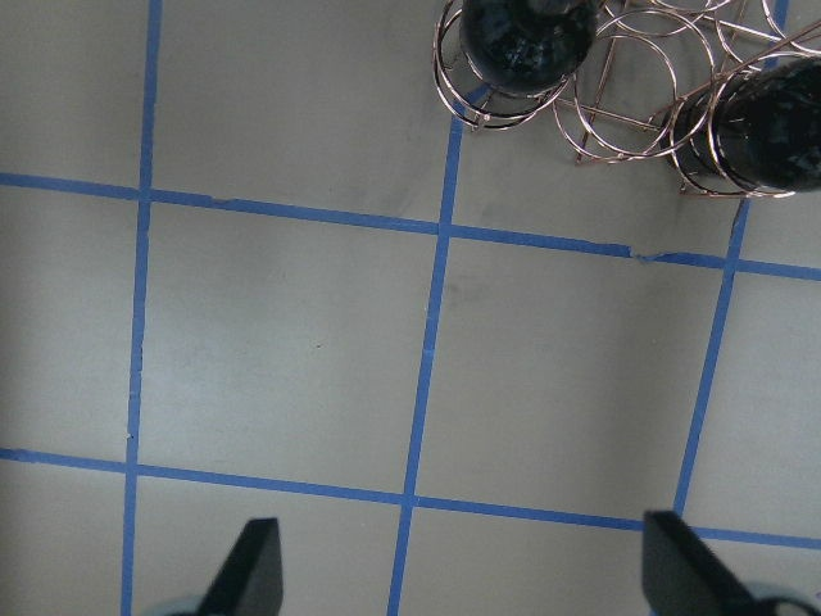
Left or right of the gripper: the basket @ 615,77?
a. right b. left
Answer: a
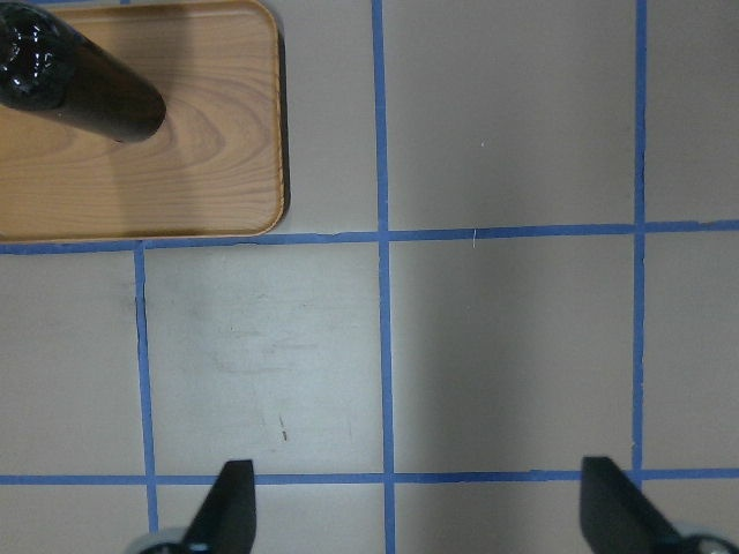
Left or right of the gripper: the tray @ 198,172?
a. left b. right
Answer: a
